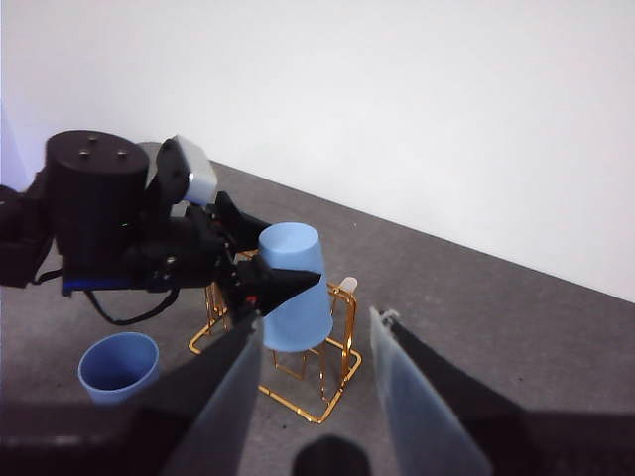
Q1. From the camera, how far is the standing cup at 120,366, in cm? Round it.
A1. 54 cm

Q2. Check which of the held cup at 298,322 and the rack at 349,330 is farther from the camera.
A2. the rack

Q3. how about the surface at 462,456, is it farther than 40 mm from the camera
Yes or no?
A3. yes

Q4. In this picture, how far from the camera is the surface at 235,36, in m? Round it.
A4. 0.88 m

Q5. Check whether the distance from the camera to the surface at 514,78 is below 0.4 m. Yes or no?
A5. no

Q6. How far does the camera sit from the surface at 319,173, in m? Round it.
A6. 0.97 m

